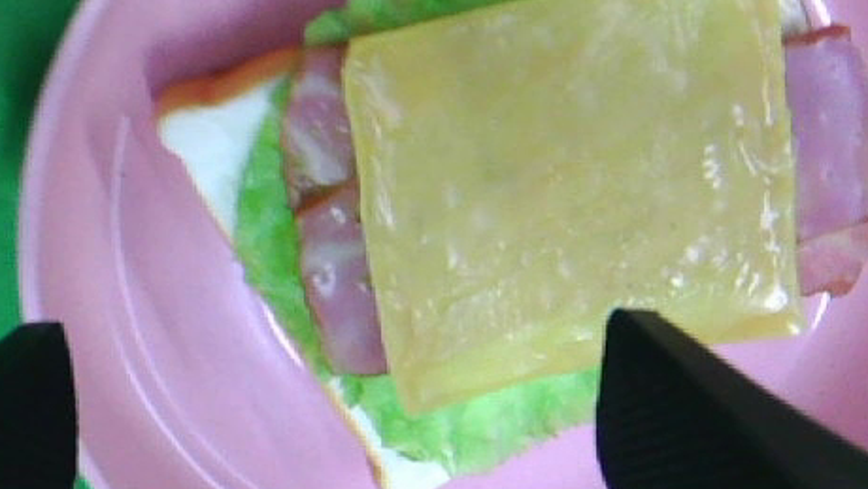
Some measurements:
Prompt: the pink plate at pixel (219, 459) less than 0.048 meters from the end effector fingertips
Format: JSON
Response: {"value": false}

